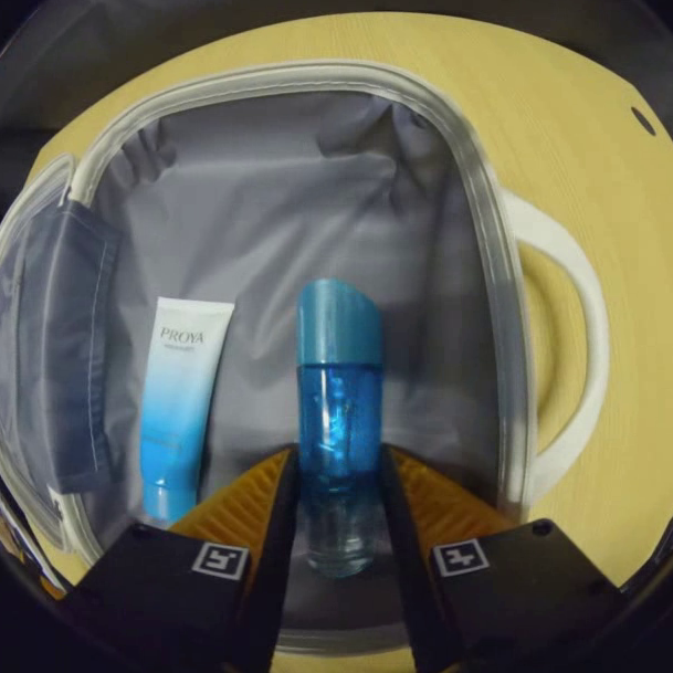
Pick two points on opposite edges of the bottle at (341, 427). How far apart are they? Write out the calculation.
Actual size ≈ 3.4 cm
Opposite edges: (299, 429), (381, 427)
Size in pixels = √((381 − 299)² + (429 − 427)²) = 82 px
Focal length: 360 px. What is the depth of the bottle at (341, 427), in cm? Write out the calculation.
Distance from the camera = focal length × actual size ÷ size in pixels = 360 × 3.4 ÷ 82 = 14.9 cm
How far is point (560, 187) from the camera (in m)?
0.192
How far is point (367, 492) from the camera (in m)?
0.140
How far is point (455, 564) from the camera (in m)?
0.065
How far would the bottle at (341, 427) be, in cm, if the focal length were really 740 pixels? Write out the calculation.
Distance from the camera = focal length × actual size ÷ size in pixels = 740 × 3.4 ÷ 82 = 30.7 cm
